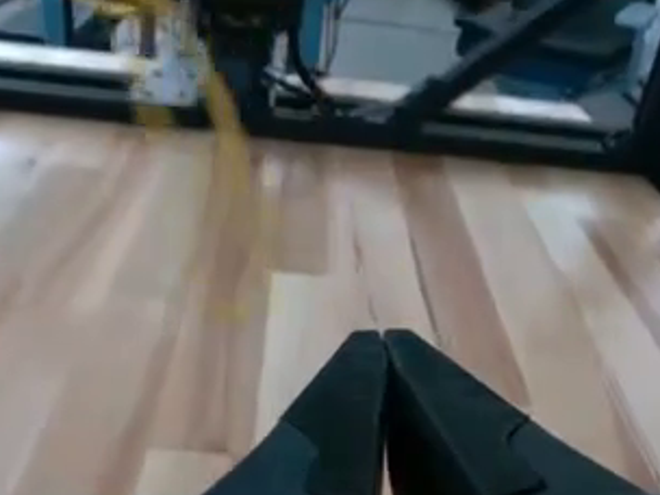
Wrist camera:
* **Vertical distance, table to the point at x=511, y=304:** 0.000 m.
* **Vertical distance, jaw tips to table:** 0.156 m.
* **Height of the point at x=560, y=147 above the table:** 0.017 m.
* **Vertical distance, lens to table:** 0.226 m.
